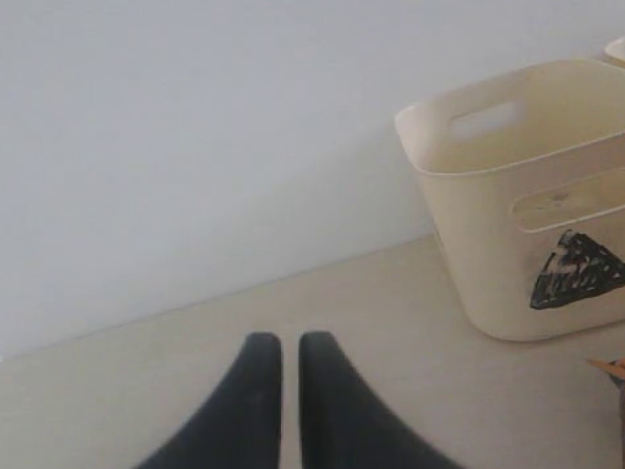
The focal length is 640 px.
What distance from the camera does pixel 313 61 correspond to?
623 mm

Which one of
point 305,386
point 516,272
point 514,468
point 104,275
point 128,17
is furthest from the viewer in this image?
point 104,275

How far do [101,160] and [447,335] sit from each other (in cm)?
38.8

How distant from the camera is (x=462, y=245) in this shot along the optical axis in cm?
46.0

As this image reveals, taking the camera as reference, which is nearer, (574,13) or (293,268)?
(574,13)

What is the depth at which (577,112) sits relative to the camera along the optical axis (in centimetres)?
60.3

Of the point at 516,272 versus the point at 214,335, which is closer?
the point at 516,272

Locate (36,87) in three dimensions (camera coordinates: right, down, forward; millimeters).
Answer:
(-272, -145, 630)

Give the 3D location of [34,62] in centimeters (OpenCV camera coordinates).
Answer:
(-26.9, -16.6, 62.1)

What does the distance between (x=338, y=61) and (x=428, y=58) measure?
87 millimetres

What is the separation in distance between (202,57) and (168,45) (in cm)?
3.4

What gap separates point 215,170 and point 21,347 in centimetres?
32.7

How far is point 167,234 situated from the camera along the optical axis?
2.293ft

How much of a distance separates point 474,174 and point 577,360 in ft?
0.491

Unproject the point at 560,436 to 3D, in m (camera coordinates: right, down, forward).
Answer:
(0.147, 0.120, 0.393)

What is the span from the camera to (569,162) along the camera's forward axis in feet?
1.334

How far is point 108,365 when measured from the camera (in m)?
0.650

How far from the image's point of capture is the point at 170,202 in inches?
26.90

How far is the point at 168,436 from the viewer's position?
50.8cm

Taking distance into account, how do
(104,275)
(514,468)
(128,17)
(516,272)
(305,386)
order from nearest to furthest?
(305,386) → (514,468) → (516,272) → (128,17) → (104,275)

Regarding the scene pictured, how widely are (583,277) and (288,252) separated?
33.6cm

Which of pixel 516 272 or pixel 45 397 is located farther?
pixel 45 397

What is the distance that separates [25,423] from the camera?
594mm
